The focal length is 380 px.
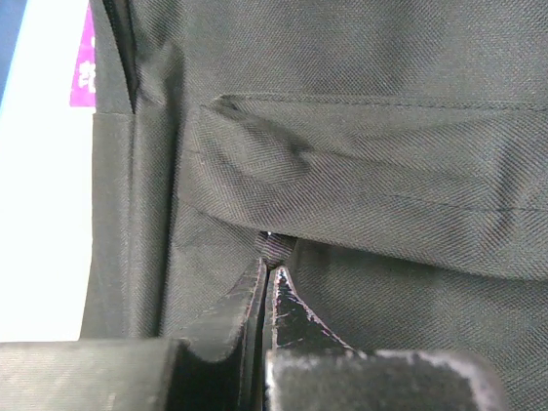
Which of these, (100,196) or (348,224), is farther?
(100,196)

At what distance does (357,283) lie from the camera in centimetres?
15.1

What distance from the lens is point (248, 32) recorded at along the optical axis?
0.567ft

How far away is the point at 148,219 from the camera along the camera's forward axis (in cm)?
18.2

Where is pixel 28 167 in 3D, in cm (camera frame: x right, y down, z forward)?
(-21.0, -3.2, 33.3)

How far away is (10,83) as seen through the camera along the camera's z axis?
1.173ft

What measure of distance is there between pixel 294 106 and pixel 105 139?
0.326 feet

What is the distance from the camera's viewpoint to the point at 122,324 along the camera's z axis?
187 millimetres

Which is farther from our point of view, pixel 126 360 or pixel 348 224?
pixel 348 224

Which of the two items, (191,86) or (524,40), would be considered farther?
(191,86)

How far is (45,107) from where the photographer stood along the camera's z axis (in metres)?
0.33

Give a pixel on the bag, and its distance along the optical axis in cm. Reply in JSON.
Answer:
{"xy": [392, 102], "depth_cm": 15.0}

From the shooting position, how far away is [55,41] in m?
0.34

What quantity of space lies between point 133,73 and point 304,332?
0.527ft

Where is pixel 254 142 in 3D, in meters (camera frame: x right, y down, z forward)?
(-0.008, -0.027, 0.162)

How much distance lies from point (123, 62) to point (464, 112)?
15.4cm

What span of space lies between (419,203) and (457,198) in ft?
0.04

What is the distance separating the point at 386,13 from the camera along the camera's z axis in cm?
15.1
